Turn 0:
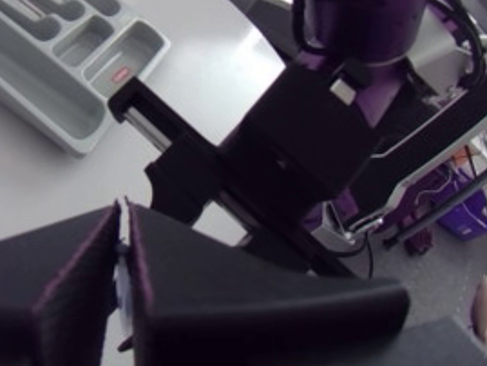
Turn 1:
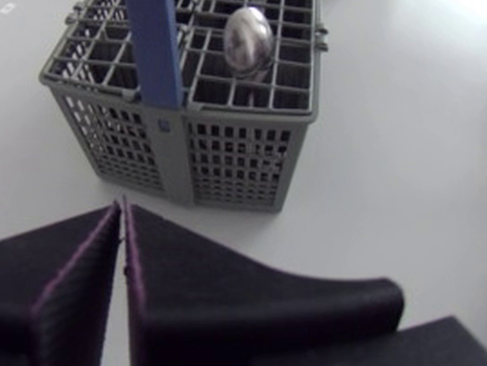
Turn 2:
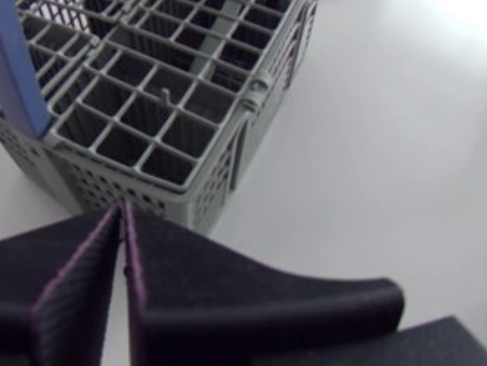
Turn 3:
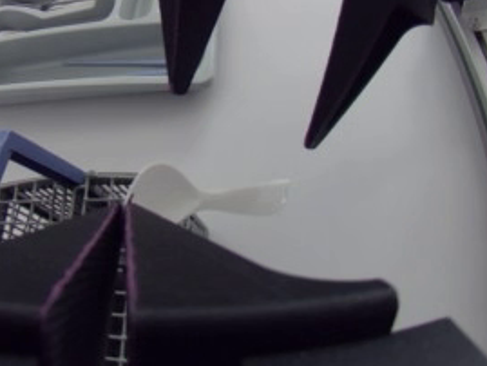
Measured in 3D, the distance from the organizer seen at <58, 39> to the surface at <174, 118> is 18.8 centimeters.
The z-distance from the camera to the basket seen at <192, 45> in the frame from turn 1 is 21.4 centimeters.
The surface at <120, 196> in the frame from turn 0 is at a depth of 45.4 centimeters.
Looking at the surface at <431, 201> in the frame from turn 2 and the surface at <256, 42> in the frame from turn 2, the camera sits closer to the surface at <256, 42> in the frame from turn 2.
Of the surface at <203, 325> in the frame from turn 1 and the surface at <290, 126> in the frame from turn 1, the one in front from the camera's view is the surface at <203, 325> in the frame from turn 1.
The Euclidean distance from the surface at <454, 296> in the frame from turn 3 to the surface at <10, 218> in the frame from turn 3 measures 37.0 centimeters.
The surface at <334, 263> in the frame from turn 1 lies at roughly 28.1 centimeters from the camera.
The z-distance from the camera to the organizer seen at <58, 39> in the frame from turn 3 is 44.5 centimeters.
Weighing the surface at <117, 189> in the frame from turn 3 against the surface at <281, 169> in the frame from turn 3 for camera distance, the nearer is the surface at <117, 189> in the frame from turn 3.
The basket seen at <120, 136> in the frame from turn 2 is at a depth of 16.2 centimeters.
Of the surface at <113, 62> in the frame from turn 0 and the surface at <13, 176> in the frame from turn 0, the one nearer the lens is the surface at <13, 176> in the frame from turn 0.
